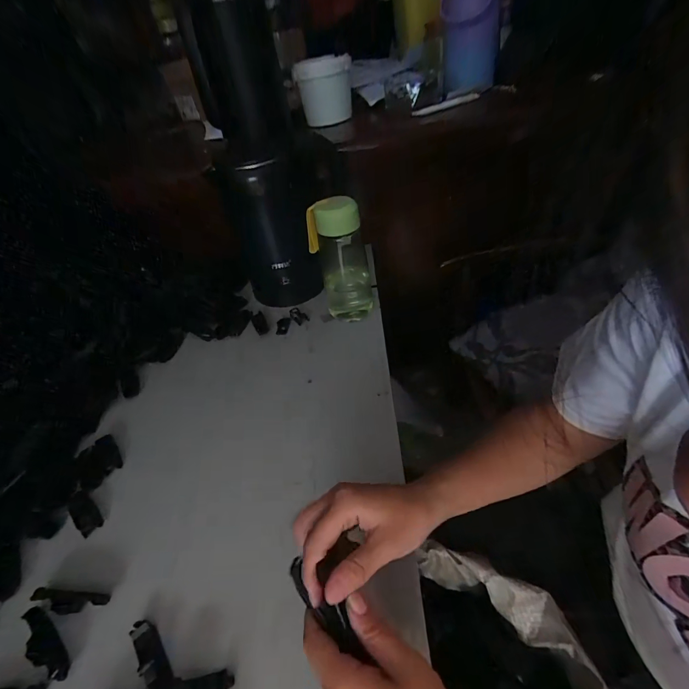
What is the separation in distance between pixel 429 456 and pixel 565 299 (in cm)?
46.8

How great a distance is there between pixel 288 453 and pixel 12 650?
30.4cm

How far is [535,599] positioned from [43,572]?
52.3 cm

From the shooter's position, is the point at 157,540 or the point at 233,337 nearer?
the point at 157,540

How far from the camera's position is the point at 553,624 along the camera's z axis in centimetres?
35.2

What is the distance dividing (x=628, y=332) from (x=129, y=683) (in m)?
0.486

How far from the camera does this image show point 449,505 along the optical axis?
286mm

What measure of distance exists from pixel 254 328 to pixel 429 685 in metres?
0.525

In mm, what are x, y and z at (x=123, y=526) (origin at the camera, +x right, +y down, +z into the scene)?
(-253, 208, 398)

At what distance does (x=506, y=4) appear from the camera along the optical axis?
69.9 centimetres

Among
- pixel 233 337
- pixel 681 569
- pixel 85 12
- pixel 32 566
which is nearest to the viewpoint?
pixel 681 569

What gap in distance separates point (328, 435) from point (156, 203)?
43.5cm

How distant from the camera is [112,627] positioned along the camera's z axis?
1.061 feet

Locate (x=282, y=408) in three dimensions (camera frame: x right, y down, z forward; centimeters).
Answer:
(-8.3, 8.8, 47.4)

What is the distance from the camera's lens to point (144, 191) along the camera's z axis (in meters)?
0.522

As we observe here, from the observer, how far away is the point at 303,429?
1.500 ft

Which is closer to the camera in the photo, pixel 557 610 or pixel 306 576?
pixel 306 576

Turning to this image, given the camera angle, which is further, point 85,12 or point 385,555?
point 85,12

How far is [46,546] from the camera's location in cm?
39.4

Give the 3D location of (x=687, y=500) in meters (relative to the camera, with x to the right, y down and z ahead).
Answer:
(0.211, 0.096, 0.216)

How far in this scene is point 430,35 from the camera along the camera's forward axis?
0.748 meters

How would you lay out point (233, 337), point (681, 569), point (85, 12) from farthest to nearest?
1. point (233, 337)
2. point (85, 12)
3. point (681, 569)

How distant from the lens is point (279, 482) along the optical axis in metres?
0.410
